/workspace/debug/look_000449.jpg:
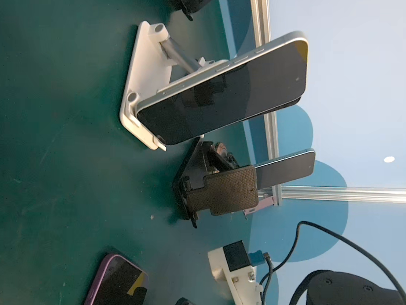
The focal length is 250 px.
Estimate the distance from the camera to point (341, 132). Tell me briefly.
The distance between the lens and point (341, 132) is 0.762 m.
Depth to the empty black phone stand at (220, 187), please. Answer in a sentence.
The depth of the empty black phone stand at (220, 187) is 0.308 m.
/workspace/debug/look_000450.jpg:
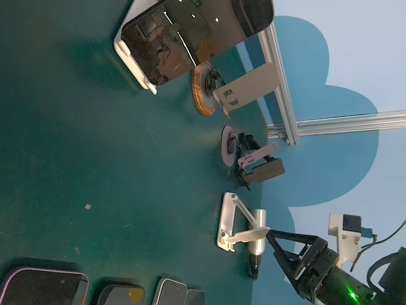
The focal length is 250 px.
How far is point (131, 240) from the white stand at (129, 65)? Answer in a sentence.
Point (131, 240) and the white stand at (129, 65) sit about 0.188 m from each other.
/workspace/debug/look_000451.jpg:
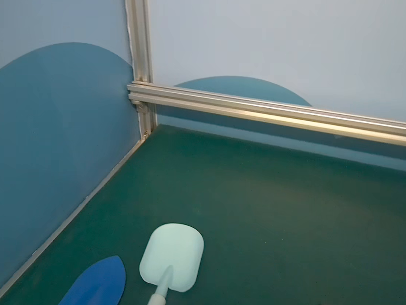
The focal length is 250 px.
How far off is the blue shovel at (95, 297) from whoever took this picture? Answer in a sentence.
The distance from the camera to the blue shovel at (95, 297) is 0.251 m.
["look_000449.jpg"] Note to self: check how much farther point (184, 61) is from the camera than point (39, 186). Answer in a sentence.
The difference in camera distance, point (184, 61) minus point (39, 186), is 0.099 m.
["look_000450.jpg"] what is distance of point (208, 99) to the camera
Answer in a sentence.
Seen from the camera, point (208, 99) lies at a depth of 0.456 m.
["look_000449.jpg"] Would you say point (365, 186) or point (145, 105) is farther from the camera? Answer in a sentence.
Comparing point (145, 105) and point (365, 186), the more distant object is point (365, 186).
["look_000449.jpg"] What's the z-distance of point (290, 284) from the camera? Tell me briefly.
The camera depth at point (290, 284) is 0.807 m.
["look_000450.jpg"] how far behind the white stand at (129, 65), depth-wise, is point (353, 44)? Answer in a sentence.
From the viewpoint, point (353, 44) is farther than the white stand at (129, 65) by approximately 0.324 m.
